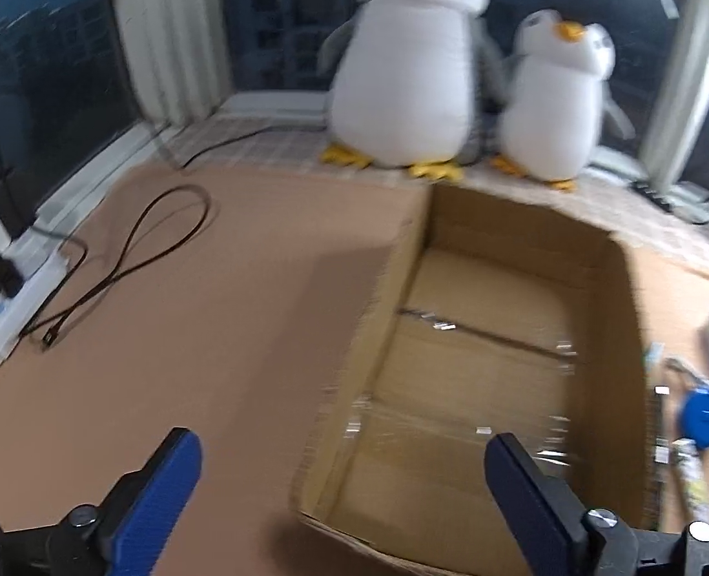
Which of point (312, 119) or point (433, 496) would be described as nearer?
point (433, 496)

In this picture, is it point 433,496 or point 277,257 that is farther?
point 277,257

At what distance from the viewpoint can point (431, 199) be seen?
12.45 inches

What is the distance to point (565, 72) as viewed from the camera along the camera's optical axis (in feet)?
1.104

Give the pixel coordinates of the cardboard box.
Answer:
(483, 398)

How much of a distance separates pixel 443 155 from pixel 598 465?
0.346 metres

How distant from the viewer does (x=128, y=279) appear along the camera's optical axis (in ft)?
1.059

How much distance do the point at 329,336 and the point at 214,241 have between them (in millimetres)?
154

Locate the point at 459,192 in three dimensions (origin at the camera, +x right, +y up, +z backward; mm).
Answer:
(83, 77, -303)

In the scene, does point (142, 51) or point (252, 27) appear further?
point (252, 27)

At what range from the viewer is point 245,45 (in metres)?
0.520

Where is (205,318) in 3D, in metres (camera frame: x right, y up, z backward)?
(-0.116, -0.022, -0.294)

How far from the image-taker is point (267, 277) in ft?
1.056

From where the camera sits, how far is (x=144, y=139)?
19.80 inches

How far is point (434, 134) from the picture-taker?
1.308ft

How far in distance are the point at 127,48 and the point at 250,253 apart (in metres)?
0.406

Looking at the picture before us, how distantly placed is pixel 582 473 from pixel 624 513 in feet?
0.180

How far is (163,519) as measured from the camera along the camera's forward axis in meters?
0.074
